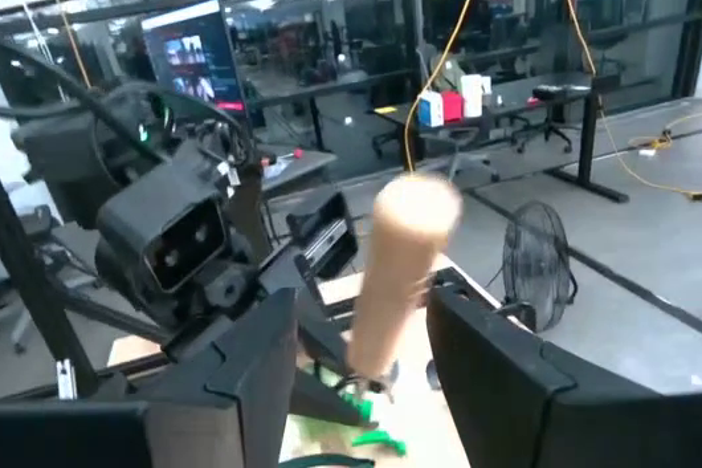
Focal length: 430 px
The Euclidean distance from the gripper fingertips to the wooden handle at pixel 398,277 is 1.2 cm.
